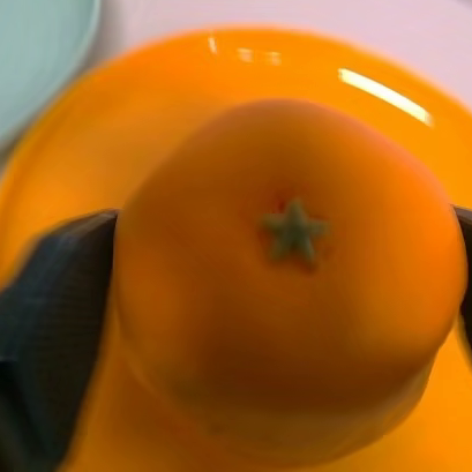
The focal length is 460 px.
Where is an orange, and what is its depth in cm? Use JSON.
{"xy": [290, 272], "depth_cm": 7.3}
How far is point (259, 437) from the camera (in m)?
0.074
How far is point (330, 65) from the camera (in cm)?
20.5
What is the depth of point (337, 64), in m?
0.206
